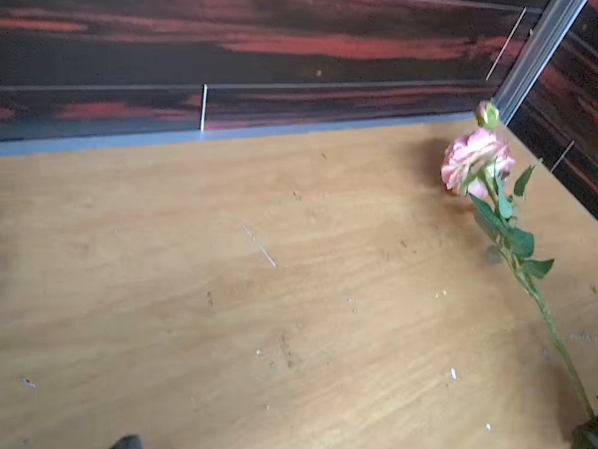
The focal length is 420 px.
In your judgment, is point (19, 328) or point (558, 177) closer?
point (19, 328)

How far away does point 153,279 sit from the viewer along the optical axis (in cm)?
35.1

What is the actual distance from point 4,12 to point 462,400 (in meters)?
0.448

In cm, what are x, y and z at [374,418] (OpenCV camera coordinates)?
(5.8, 13.5, 31.6)

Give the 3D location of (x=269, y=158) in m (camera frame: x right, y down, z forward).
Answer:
(-0.029, -0.068, 0.473)

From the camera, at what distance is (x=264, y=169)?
46.0cm

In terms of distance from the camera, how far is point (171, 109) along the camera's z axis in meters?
0.465

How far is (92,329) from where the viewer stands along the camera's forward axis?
317 mm

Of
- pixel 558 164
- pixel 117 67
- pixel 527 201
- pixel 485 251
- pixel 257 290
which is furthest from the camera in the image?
pixel 558 164

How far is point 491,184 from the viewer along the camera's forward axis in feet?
1.426

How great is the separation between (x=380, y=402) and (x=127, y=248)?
0.762 feet

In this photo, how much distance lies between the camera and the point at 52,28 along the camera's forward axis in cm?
35.9

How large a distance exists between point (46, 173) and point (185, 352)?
0.199 meters

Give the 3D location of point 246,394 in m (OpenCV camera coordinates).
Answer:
(-0.034, 0.112, 0.309)

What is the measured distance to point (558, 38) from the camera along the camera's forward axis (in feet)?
1.960

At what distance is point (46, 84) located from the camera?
1.283 feet

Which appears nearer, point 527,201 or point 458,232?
point 458,232

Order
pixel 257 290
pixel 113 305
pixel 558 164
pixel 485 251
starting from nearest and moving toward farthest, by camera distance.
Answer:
pixel 113 305
pixel 257 290
pixel 485 251
pixel 558 164

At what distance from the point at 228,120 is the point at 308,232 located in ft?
0.568

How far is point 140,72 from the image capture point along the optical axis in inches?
16.51

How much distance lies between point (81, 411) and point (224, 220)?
17.8 cm

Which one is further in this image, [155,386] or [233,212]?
[233,212]

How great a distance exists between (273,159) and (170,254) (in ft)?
0.526
